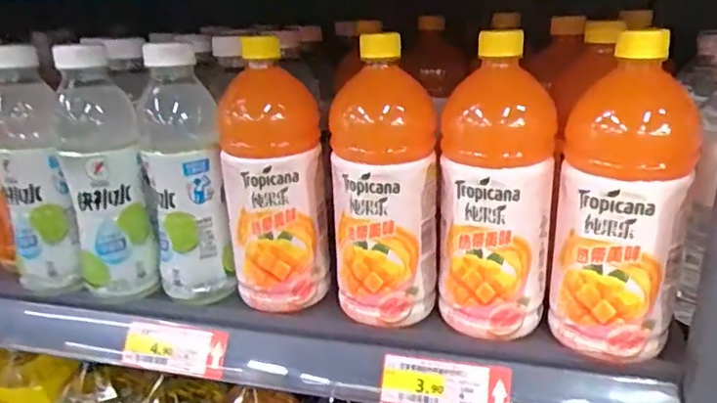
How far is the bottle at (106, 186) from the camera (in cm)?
47.4
